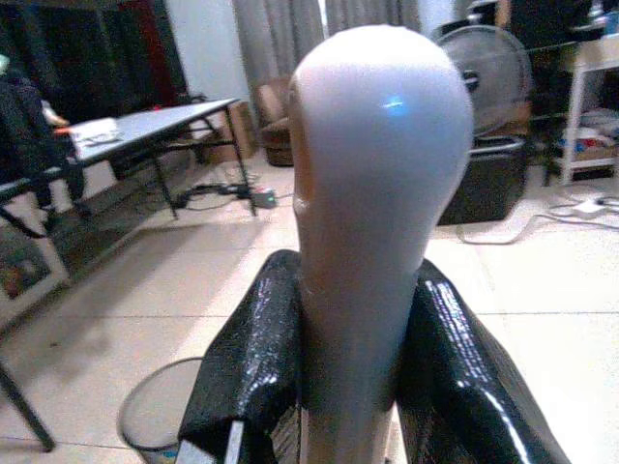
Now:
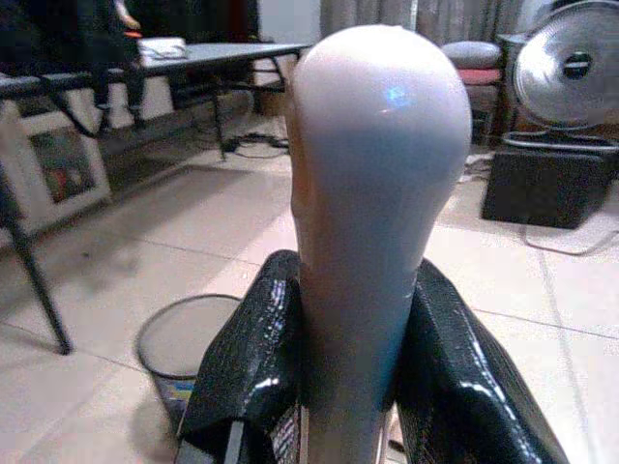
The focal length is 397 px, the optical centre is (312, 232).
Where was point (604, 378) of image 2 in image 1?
[544, 351]
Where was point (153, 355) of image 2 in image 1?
[138, 430]
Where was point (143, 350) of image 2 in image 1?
[128, 427]
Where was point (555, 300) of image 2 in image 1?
[496, 289]
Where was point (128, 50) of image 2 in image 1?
[62, 151]
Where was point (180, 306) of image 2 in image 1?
[155, 378]
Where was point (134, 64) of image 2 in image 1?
[70, 158]
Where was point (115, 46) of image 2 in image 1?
[48, 149]
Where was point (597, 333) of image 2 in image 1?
[534, 311]
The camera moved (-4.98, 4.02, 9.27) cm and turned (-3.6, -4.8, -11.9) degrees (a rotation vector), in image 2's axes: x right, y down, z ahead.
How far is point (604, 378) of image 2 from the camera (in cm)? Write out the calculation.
Same point in image 1: (544, 351)
Lens distortion: small
Without the rotation = (544, 351) rotated by (3.6, 4.8, 11.9) degrees = (557, 380)
Parallax in x = 557 - 604 = -47 px
Pixels from centre = 557 - 312 = 245 px
Depth = (focal length · move right - pixels from centre · move ahead) / parallax = (397 · (-4.98) - 245 · 9.27) / (-47) = (-1977.06 - 2271.15) / (-47) = -4248.21 / (-47) = 90.4 cm
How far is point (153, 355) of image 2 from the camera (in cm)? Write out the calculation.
Same point in image 1: (138, 430)
Lens distortion: small
Without the rotation = (138, 430) rotated by (3.6, 4.8, 11.9) degrees = (148, 360)
Parallax in x = 148 - 153 = -5 px, too small to triangulate
Depth ≈ 75.4 cm
